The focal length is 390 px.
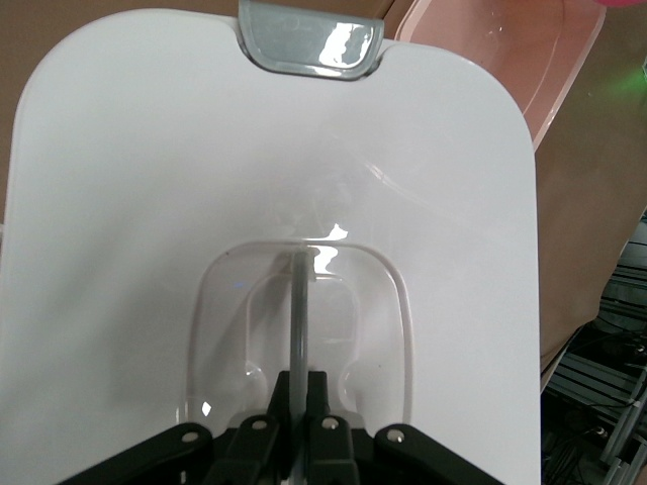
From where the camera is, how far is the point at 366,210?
19.4 centimetres

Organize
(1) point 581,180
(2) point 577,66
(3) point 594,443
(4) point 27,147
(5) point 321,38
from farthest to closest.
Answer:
1. (3) point 594,443
2. (1) point 581,180
3. (2) point 577,66
4. (5) point 321,38
5. (4) point 27,147

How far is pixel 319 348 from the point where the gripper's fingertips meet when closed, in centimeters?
2.7

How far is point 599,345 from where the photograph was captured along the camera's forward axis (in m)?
1.23

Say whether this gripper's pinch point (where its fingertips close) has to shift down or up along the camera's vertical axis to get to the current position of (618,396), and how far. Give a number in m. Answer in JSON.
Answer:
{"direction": "down", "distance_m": 0.364}

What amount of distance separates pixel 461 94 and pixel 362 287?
114mm

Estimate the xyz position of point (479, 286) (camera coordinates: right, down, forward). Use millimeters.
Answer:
(78, 20, 200)

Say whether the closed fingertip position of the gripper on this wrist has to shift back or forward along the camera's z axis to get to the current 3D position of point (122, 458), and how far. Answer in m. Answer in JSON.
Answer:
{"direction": "back", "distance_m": 0.065}

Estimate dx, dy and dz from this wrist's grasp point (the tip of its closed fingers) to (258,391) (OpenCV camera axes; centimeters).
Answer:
(-2.1, 0.5, 1.6)

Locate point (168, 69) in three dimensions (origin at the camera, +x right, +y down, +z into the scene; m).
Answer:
(-0.070, -0.079, 0.173)

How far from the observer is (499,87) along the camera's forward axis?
20.8 cm

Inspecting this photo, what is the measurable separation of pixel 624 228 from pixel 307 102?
94.8 centimetres

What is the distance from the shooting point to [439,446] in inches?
4.18

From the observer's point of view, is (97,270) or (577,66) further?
(577,66)

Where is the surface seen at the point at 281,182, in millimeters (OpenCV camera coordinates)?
(-21, -30, 185)

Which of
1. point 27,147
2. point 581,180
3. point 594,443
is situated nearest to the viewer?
point 27,147

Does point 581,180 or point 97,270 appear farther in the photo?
point 581,180

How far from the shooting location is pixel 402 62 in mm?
199

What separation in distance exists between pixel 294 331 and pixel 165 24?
14.6 centimetres

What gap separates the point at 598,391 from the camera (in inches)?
45.33

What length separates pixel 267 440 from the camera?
0.356 feet

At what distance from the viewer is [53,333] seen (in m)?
0.15

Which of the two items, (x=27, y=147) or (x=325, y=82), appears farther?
(x=325, y=82)

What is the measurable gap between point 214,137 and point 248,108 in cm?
2.1

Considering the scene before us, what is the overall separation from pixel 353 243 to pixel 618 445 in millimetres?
1227

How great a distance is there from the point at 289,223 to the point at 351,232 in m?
0.03

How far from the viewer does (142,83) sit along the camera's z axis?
16.9 cm
